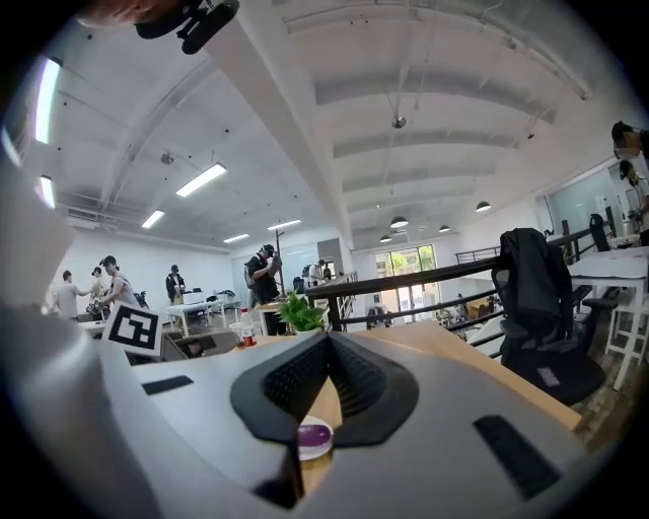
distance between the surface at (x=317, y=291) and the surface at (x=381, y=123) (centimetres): 313.3
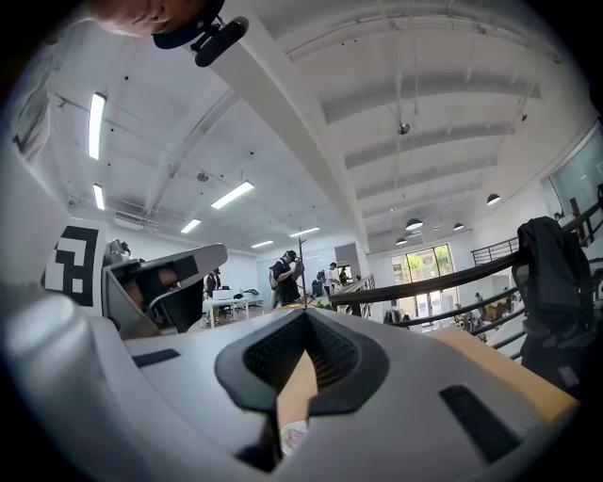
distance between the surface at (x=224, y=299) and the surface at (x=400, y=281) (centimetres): 639.5
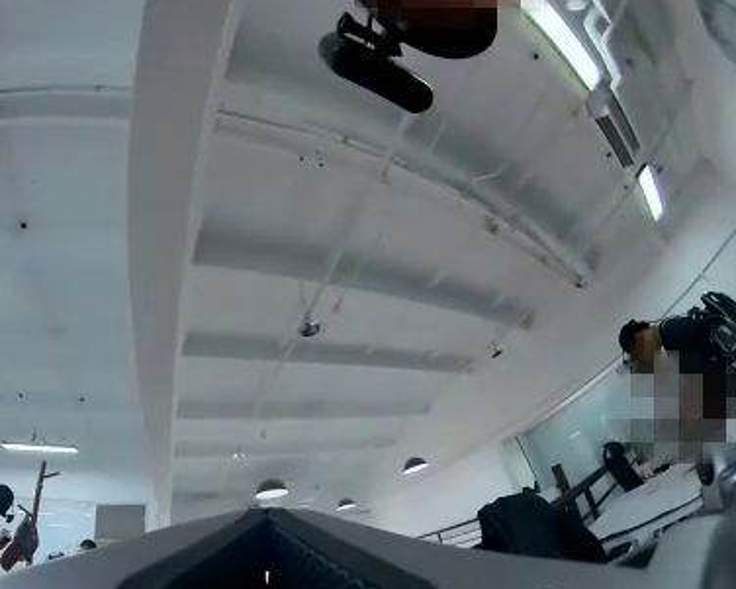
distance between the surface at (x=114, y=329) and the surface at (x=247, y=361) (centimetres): 169.1
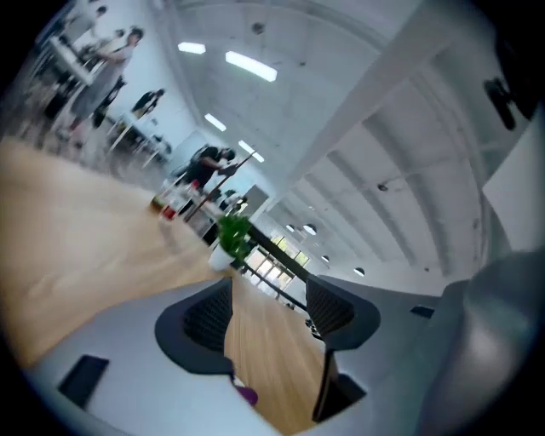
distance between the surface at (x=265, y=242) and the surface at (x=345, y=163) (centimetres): 316.1
